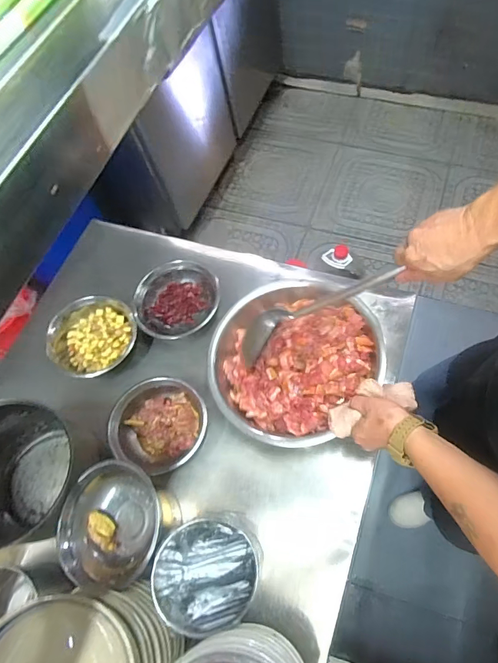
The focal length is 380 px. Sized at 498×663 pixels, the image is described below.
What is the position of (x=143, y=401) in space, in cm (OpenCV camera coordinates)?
(-19.6, 14.4, 78.5)

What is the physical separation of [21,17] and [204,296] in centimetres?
71.3

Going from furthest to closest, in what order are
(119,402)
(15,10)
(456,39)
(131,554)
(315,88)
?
(315,88) → (456,39) → (119,402) → (131,554) → (15,10)

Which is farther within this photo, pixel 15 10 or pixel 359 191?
pixel 359 191

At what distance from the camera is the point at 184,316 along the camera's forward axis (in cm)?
87.6

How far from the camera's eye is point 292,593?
0.61 m

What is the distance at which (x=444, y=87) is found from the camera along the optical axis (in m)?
2.09

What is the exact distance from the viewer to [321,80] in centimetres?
243.5

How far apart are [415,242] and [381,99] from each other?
7.455 feet

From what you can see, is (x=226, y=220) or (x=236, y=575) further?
(x=226, y=220)

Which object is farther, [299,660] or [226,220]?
[226,220]

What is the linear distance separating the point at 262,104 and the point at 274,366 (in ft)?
7.32

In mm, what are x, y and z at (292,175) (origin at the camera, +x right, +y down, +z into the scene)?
(260, -831, 2179)

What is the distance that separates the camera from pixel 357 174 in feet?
6.86

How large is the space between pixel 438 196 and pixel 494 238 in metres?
1.83

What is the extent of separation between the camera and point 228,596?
530 millimetres

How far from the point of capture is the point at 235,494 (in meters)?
0.70

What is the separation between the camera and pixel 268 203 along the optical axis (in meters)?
2.10

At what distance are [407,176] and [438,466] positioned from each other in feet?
6.44

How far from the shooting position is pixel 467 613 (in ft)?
3.57

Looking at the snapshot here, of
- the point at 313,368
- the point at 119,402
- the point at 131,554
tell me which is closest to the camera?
the point at 131,554

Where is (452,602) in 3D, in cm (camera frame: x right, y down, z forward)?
(69.1, 92.7, 112.0)

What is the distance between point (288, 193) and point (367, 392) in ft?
5.63
